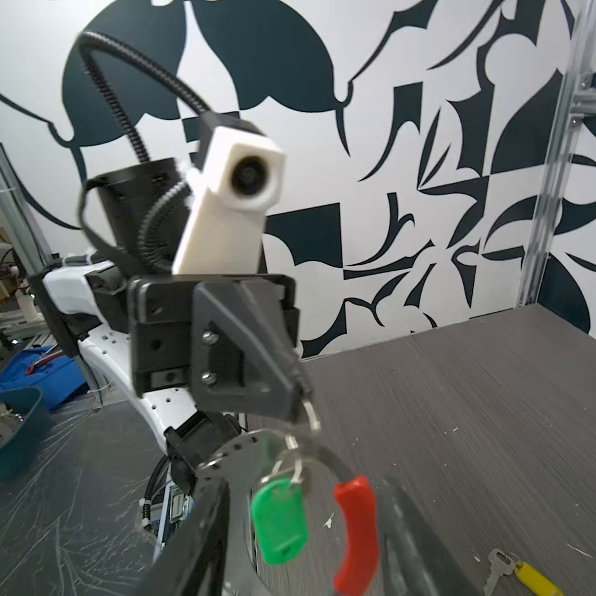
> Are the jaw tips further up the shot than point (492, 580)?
Yes.
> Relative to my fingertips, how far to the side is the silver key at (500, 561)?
From here, 9.1 inches right.
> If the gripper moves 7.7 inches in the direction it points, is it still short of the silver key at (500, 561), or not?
No.
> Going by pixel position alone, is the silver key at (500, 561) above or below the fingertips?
The silver key at (500, 561) appears below the fingertips in the frame.
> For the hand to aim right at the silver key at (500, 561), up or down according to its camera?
Down.
